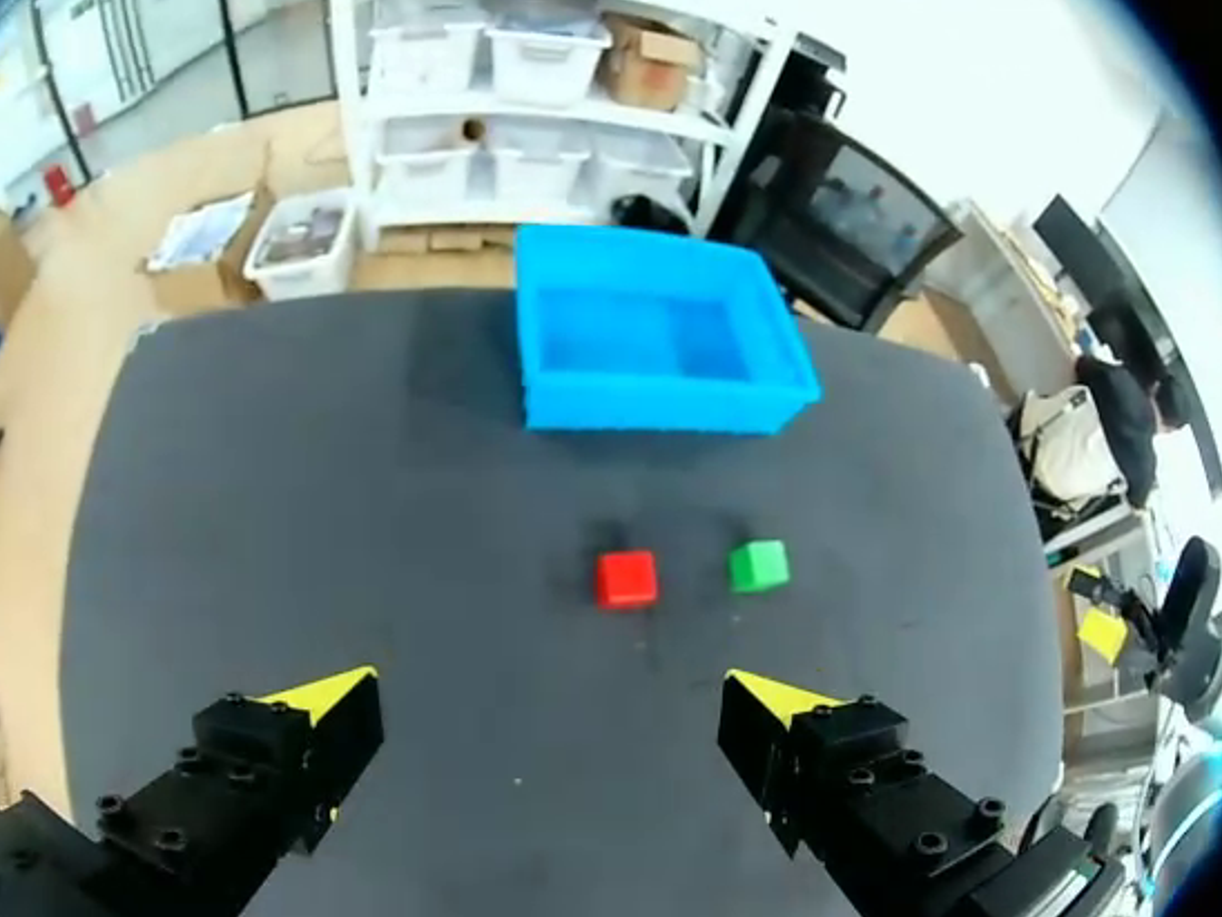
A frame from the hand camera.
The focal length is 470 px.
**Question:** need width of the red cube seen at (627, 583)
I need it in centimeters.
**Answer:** approximately 3.7 centimetres

